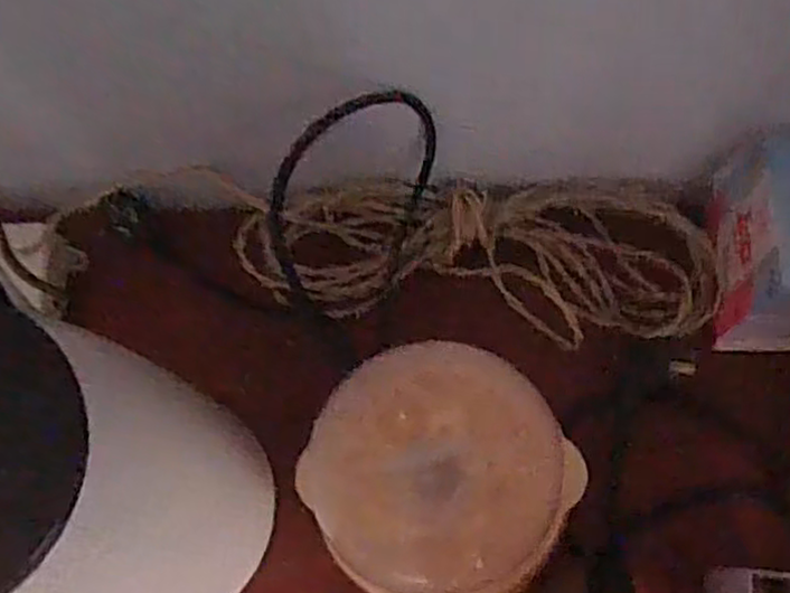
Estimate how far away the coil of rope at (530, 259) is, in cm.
51.9
